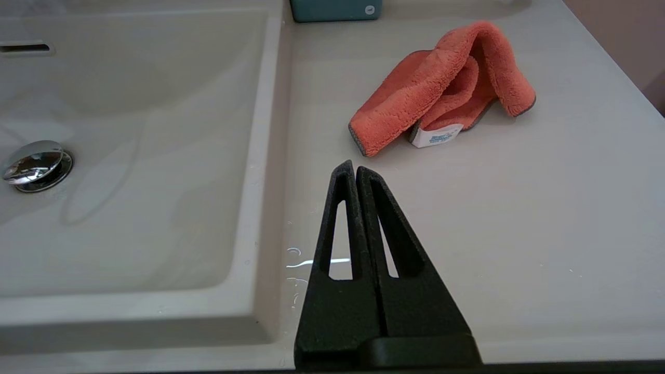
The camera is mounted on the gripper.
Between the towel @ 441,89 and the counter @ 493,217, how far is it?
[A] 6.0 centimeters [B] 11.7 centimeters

[B]

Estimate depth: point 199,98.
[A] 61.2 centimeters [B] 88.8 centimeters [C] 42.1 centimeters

[C]

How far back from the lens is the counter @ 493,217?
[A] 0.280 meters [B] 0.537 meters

[A]

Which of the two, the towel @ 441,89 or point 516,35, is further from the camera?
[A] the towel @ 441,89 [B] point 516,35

[B]

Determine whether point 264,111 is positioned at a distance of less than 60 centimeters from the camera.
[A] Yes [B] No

[A]

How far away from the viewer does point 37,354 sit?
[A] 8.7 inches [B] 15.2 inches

[A]

